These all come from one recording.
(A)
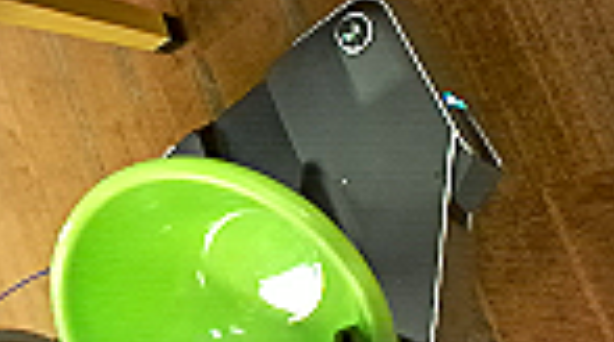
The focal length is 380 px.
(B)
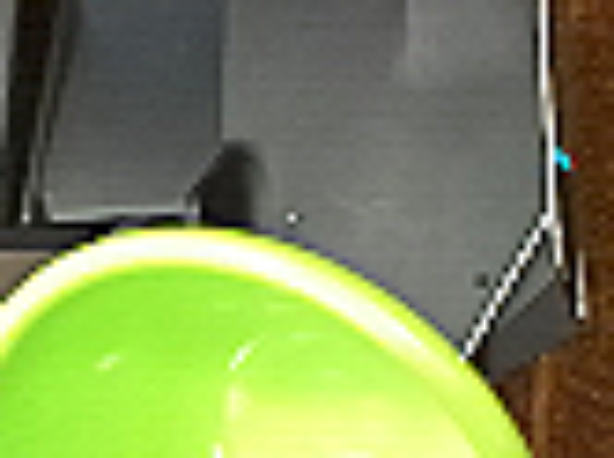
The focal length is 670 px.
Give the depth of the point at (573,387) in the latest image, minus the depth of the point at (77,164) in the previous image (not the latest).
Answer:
-81.9 cm
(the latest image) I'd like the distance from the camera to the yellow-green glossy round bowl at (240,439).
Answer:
16.8 cm
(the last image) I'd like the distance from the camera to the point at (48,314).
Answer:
15.0 cm
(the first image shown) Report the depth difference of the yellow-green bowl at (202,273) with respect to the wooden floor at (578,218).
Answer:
-49.8 cm
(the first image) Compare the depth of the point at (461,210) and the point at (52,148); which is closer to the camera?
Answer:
the point at (461,210)
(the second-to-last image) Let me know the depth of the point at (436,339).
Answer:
50.3 cm
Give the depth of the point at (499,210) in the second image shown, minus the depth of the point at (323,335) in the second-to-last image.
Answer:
23.7 cm
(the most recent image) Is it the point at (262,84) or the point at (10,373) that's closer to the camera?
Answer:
the point at (10,373)
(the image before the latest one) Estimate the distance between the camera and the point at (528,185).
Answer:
69.7 cm
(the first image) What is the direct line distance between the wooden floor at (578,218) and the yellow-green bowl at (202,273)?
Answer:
73.1 cm
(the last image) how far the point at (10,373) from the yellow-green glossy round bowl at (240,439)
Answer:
5.3 cm
